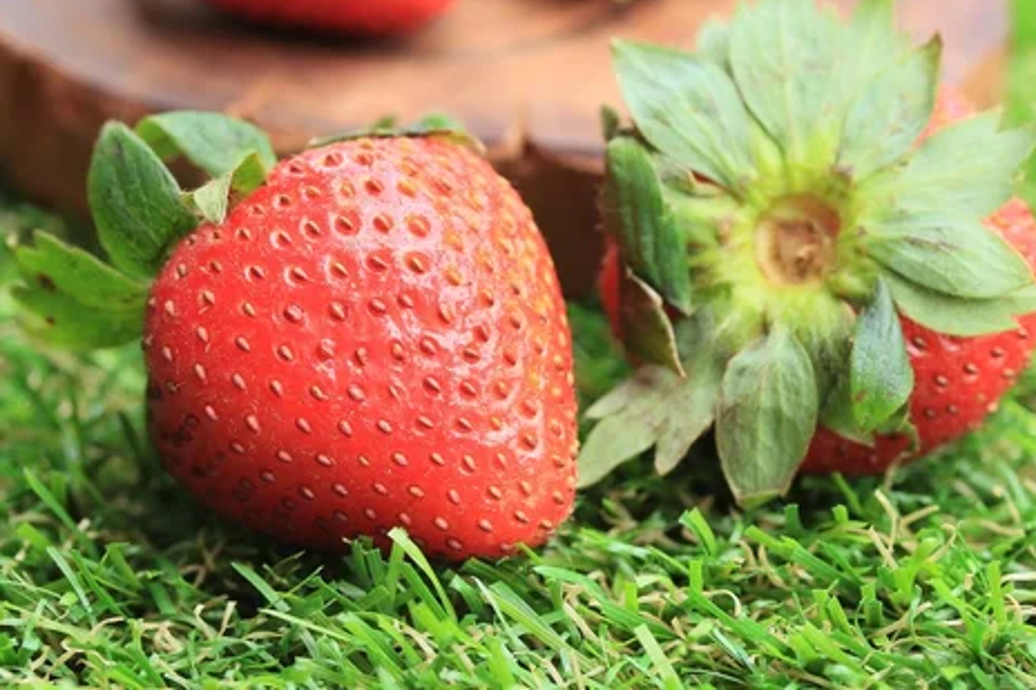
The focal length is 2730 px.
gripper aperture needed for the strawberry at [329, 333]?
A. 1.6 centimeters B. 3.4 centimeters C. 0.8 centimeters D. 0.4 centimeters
B.
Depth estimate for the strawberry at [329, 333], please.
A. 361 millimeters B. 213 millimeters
B.
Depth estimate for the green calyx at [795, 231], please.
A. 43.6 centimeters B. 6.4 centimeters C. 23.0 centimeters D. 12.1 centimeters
C.
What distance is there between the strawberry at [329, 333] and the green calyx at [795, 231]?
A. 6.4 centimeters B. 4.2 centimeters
B.
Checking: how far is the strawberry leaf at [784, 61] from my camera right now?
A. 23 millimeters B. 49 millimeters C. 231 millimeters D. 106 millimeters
C.
